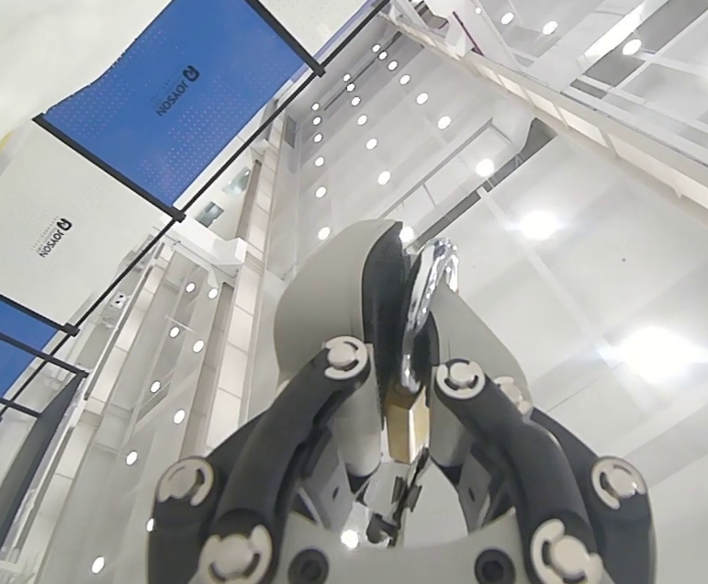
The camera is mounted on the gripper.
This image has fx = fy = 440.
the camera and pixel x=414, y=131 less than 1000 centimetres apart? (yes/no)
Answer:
yes
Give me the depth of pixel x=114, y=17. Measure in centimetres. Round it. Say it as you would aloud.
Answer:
thirty-three centimetres
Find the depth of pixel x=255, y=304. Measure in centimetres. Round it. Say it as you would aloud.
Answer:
seven hundred thirty-seven centimetres
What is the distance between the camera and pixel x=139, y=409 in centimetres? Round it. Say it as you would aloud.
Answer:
six hundred eighty-eight centimetres
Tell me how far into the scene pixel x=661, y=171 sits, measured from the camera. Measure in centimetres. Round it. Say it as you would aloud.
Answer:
four hundred sixty-three centimetres
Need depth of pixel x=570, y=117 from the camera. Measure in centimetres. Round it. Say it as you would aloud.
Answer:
five hundred thirty centimetres
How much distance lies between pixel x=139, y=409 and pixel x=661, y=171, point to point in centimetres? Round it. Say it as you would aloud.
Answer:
seven hundred seventy-six centimetres
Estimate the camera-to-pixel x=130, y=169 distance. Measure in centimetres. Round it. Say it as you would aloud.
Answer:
three hundred twenty-two centimetres
